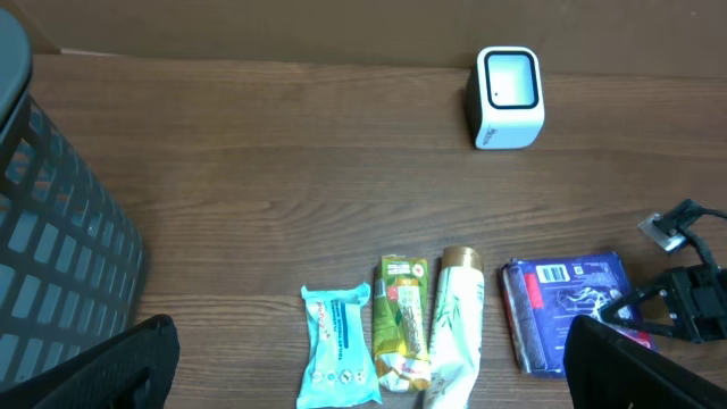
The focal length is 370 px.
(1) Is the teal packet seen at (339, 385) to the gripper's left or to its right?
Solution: Left.
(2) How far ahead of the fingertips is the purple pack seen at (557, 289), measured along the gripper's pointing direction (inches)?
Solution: 9.6 inches.
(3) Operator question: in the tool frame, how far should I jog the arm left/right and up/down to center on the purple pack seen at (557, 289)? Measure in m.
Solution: Right: 0.206 meters; down: 0.182 meters.
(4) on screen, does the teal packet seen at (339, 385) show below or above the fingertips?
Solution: Below.
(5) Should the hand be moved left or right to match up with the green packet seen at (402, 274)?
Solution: Right.
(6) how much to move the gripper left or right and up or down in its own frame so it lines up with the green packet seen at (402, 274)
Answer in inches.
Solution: Right: 1.6 inches; down: 6.7 inches.
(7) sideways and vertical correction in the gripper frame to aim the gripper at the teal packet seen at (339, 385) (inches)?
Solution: Left: 1.0 inches; down: 9.8 inches.
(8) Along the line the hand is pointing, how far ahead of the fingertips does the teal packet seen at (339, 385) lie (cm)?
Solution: 17.9 centimeters.
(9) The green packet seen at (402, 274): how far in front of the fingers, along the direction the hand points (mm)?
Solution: 254 millimeters.
